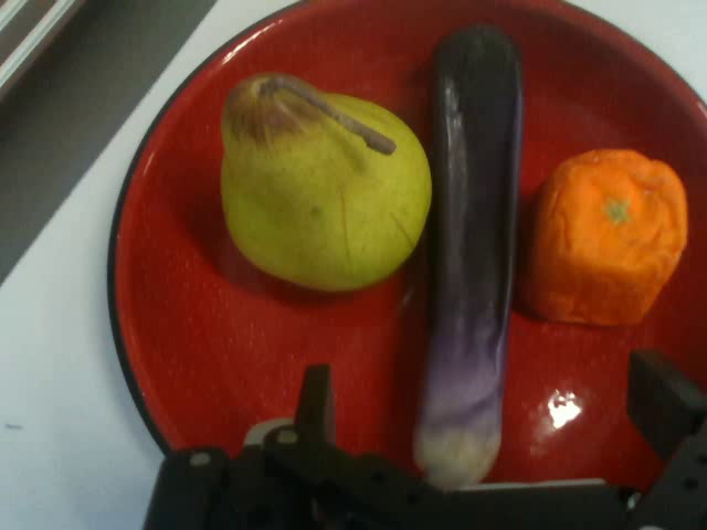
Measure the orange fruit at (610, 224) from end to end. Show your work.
Physical span ≈ 6.7 cm
Edges: (592, 325), (624, 149)
Apparent span = √((624 - 592)² + (325 - 149)²) = 179 px
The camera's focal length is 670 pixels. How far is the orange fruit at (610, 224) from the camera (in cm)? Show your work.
Distance = focal length · physical span / apparent span = 670 · 6.7 / 179 = 25.1 cm
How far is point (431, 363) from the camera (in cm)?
23.8
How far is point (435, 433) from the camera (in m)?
0.226
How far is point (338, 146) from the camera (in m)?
0.209
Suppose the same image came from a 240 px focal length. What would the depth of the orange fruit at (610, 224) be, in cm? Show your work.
Distance = focal length · physical span / apparent span = 240 · 6.7 / 179 = 9.0 cm
